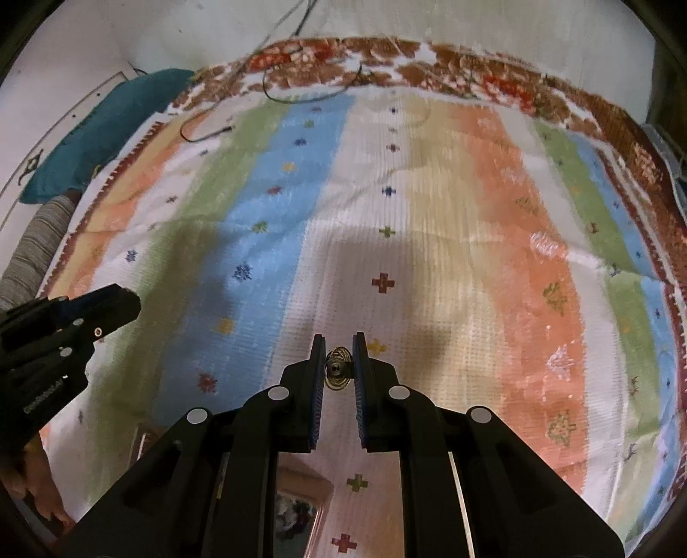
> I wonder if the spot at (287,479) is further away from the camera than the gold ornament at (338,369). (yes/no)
Yes
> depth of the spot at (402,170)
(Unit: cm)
About 30.1 cm from the camera.
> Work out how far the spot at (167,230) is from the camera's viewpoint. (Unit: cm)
Depth: 29.4 cm.
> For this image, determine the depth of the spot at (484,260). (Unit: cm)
Looks like 23.6 cm.
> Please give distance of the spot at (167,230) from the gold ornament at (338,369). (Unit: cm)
approx 31.3 cm
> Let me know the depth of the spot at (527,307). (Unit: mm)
Estimated at 208 mm.
